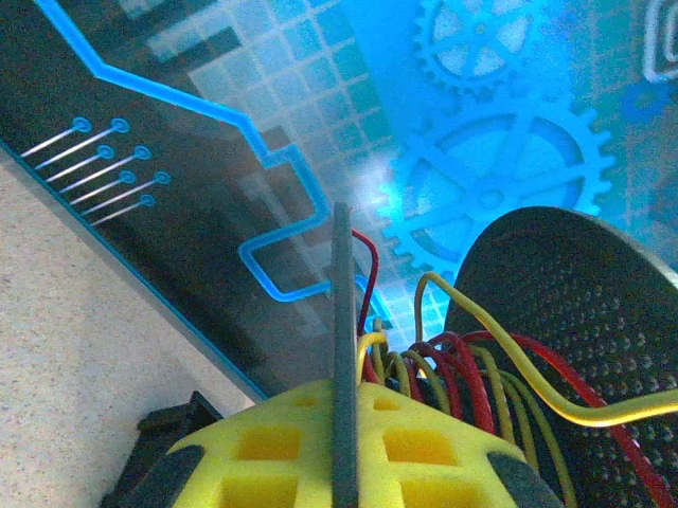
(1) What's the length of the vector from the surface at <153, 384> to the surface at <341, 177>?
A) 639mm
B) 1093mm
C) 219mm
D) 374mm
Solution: D)
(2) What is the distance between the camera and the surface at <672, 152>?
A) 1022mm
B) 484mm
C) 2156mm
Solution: B)
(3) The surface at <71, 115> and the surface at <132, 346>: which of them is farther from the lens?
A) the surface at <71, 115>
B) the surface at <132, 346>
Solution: B)
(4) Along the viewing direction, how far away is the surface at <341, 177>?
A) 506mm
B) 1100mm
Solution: A)
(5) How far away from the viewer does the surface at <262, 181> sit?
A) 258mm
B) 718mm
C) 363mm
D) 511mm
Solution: D)
